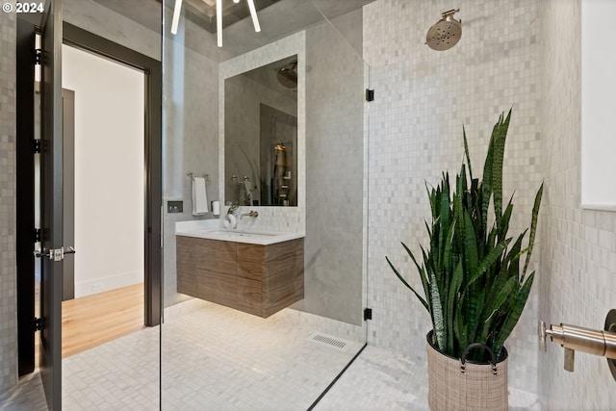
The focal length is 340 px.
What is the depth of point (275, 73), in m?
2.805
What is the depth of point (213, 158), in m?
2.308
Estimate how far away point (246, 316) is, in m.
2.414
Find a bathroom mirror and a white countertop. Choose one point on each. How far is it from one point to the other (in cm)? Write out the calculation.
Bathroom mirror: pixel (262, 136), depth ≈ 271.7 cm
White countertop: pixel (232, 233), depth ≈ 236.0 cm
Difference in the image plane ≈ 75.5 cm
Depth difference = 271.7 − 236.0 = 35.7 cm
Straight-line distance = √(difference in the image plane² + depth difference²) = √(75.5² + 35.7²) = 83.5 cm
